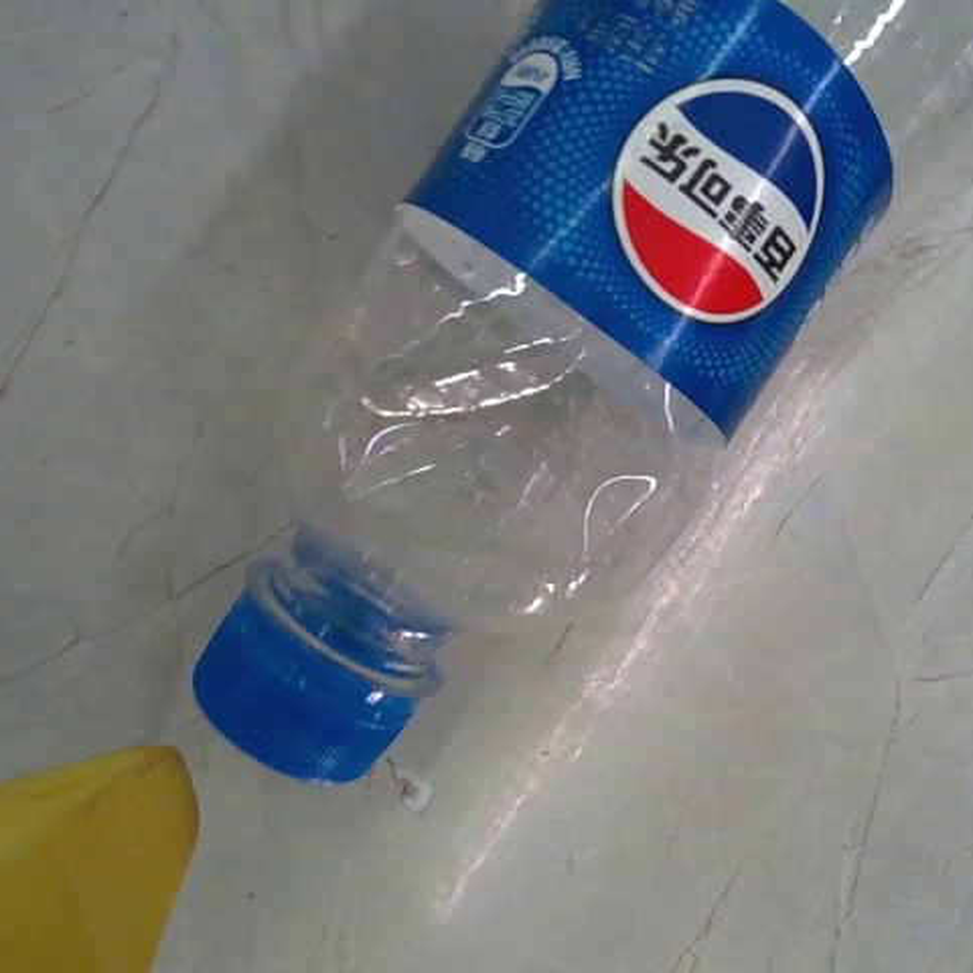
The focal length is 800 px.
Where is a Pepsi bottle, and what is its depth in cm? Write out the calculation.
Pixel: (590, 284)
Opposite edges: (401, 204), (728, 437)
Size in pixels = √((728 - 401)² + (437 - 204)²) = 402 px
True size ≈ 4.9 cm
Depth = focal length · true size / size in pixels = 800 · 4.9 / 402 = 9.8 cm
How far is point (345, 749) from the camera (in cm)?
10.6
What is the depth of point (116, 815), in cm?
7.9
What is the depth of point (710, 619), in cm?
15.8
